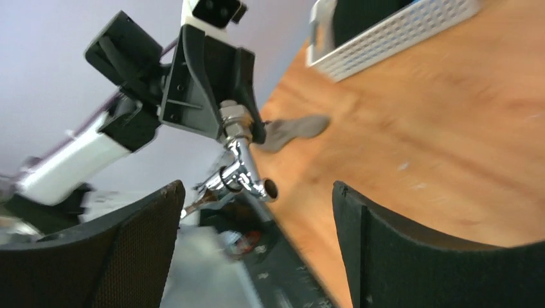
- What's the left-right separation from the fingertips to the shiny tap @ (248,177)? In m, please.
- left by 0.011 m
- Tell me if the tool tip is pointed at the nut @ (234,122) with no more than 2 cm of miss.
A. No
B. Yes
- A
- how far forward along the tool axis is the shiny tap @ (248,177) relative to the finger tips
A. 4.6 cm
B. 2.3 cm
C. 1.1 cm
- A
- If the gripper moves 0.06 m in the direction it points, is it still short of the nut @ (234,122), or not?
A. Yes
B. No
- A
